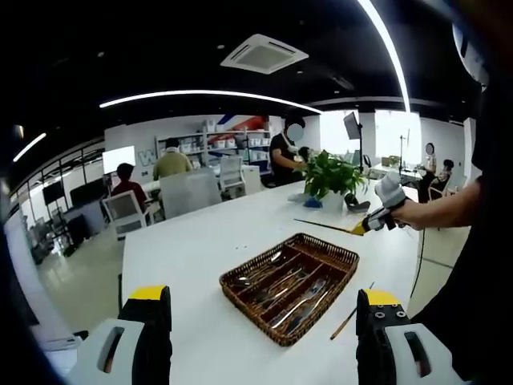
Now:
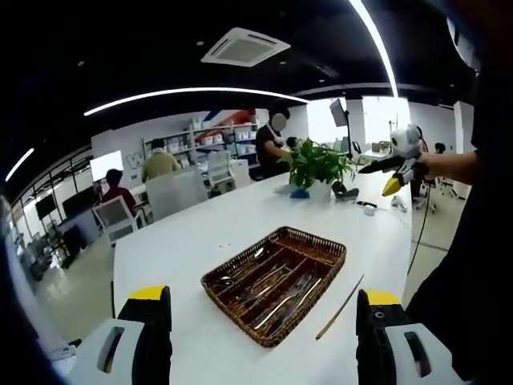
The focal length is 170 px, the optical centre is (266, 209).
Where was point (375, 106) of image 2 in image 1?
[387, 120]
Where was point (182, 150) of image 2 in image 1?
[194, 151]
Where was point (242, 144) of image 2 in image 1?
[254, 150]
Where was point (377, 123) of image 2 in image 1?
[388, 137]
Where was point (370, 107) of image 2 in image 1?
[382, 120]
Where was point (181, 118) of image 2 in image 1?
[195, 119]
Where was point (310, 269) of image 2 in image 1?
[324, 275]
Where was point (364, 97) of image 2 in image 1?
[376, 110]
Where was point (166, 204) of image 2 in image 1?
[178, 203]
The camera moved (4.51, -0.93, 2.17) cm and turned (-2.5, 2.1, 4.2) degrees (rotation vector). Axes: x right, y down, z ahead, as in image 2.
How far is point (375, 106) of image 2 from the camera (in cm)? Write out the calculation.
Same point in image 1: (387, 120)
Lens distortion: too large to triangulate
Depth by eye ~ 373.1 cm
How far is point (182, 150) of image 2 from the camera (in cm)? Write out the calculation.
Same point in image 1: (194, 151)
Lens distortion: too large to triangulate
Depth by eye ~ 454.9 cm
